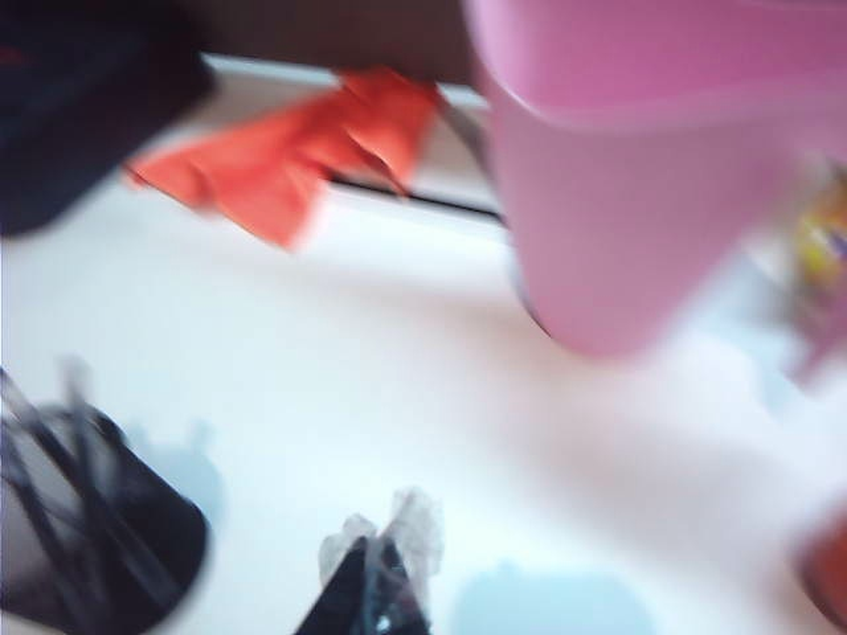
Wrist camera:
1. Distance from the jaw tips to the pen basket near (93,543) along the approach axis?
4 in
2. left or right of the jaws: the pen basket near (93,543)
Left
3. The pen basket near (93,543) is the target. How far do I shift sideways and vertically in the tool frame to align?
Left 5 in and down 5 in
